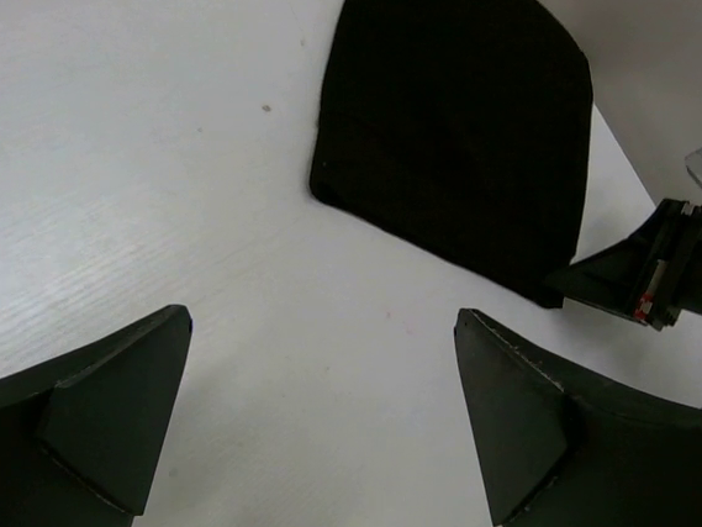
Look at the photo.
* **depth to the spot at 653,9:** 0.52m
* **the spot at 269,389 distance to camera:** 0.31m
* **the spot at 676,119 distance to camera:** 0.57m
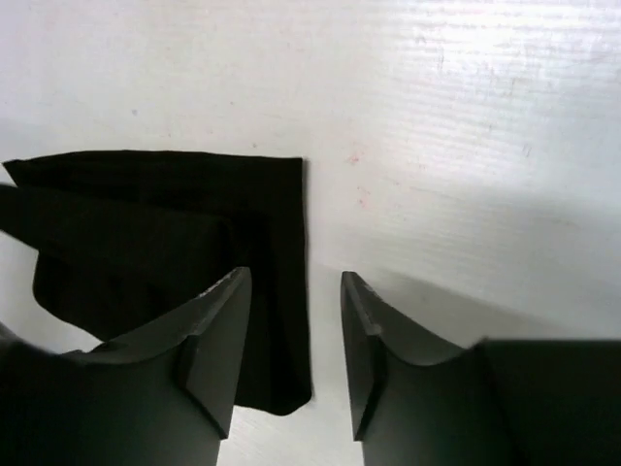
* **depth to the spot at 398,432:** 0.07m
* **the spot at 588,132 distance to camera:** 0.14m
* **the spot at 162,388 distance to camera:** 0.07m
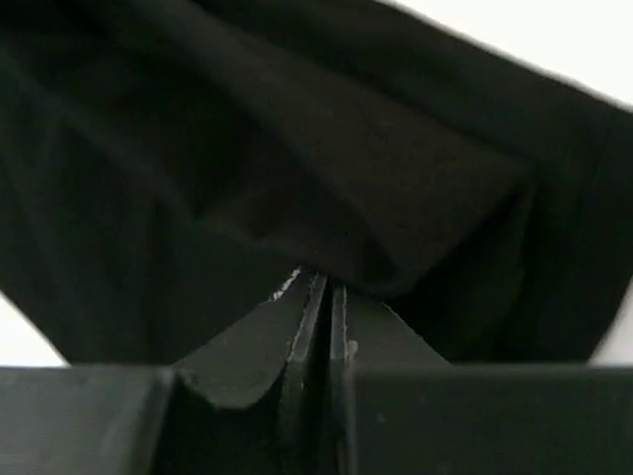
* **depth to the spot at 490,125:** 0.15m
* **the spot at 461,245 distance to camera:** 0.15m
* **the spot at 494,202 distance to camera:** 0.14m
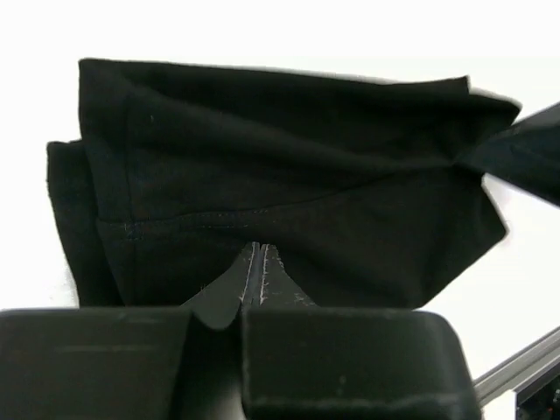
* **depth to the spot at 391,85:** 0.24m
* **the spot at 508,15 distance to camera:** 0.32m
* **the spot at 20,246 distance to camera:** 0.15m
